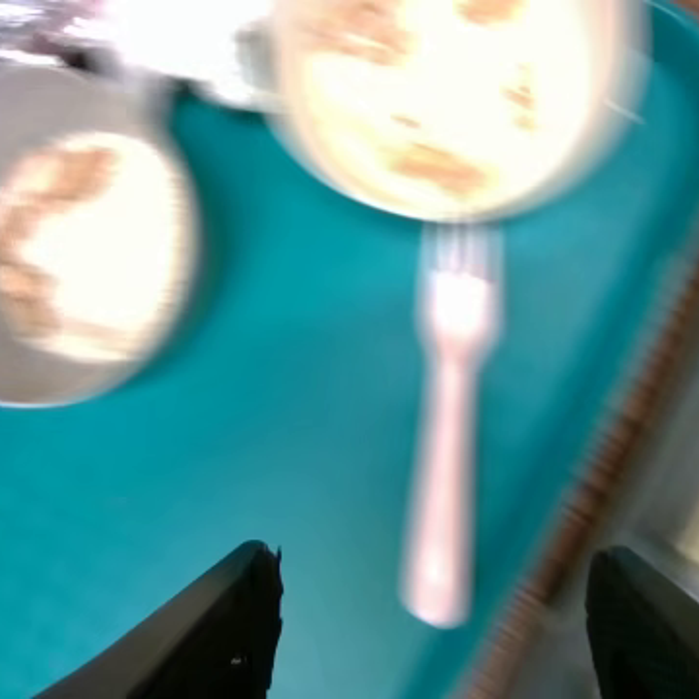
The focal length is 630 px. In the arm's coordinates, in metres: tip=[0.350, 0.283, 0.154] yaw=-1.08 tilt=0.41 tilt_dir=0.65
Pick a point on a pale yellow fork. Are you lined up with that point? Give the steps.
Pale yellow fork: pixel (447, 466)
Going straight down, the gripper lands at: (459, 428)
Offset right in the picture ≈ -0.005 m
Offset up in the picture ≈ -0.016 m
Picture right, in the arm's axes = (cos(yaw), sin(yaw)) = (cos(-1.08), sin(-1.08)) = (0.471, -0.882)
Picture up, in the arm's axes = (-sin(yaw), cos(yaw)) = (0.882, 0.471)
Move = offset right × picture right + offset up × picture up = -0.005 × (0.471, -0.882) + (-0.016) × (0.882, 0.471) = (-0.016, -0.003) m
Goal = tip + move = (0.350, 0.283) + (-0.016, -0.003) = (0.334, 0.280) m
Length of the move = √((-0.016)² + (-0.003)²) = 0.016 m
Lined up (within 0.02 m)? 0.016 < 0.02, so yes
